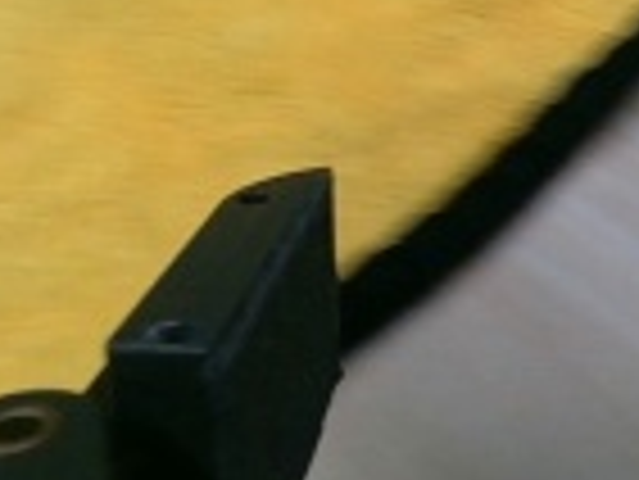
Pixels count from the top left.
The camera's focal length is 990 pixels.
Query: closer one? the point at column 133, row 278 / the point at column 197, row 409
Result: The point at column 197, row 409.
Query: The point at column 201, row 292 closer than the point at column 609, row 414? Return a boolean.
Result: True
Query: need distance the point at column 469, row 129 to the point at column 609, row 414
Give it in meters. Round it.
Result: 0.05m.
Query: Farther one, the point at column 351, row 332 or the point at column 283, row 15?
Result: The point at column 283, row 15.
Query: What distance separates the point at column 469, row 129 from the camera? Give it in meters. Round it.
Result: 0.15m.
